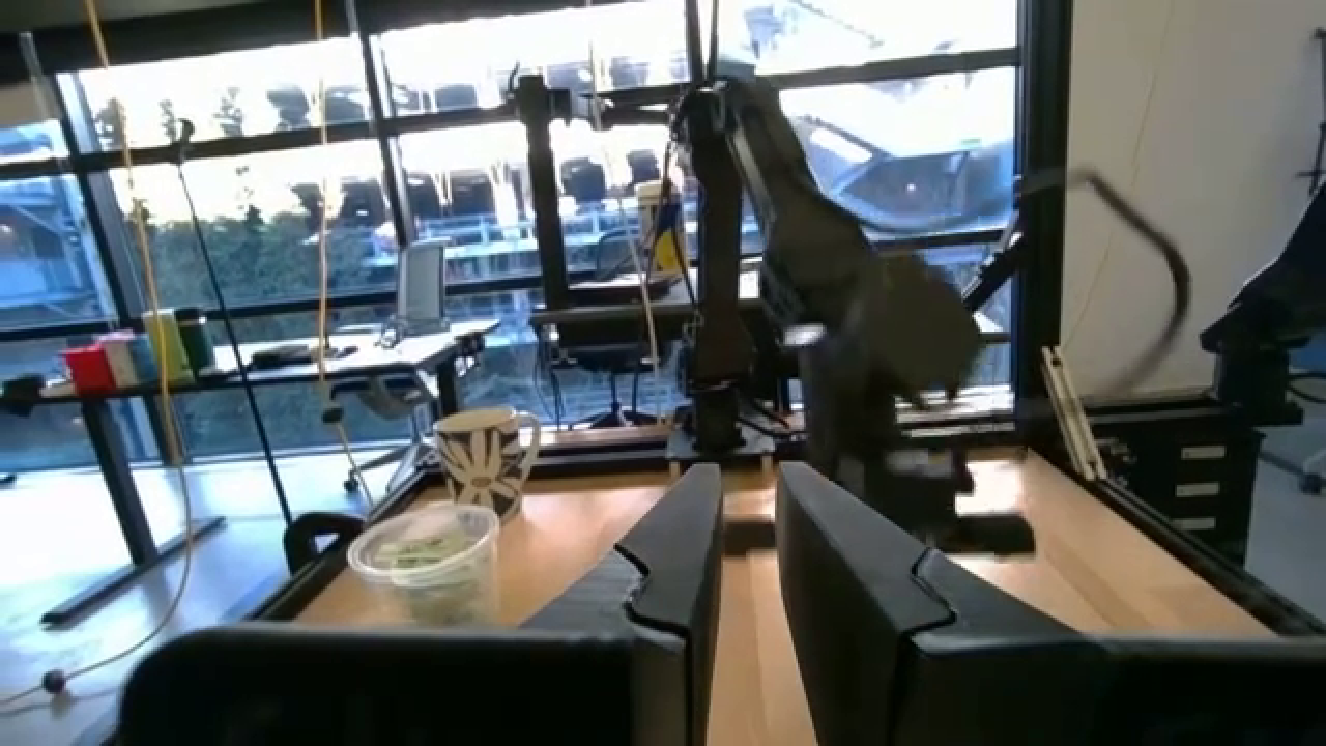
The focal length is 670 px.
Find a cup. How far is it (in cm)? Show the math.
Pixel: (485, 456)
Endpoints: (435, 439), (529, 471)
Span in the image = sqrt((529 - 435)^2 + (471 - 439)^2) = 99 px
Actual span ≈ 10.6 cm
Depth = focal length * actual span / span in the image = 670 * 10.6 / 99 = 71.7 cm
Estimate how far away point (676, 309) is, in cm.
111.6
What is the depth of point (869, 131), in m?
3.109
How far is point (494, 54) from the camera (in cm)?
325.3
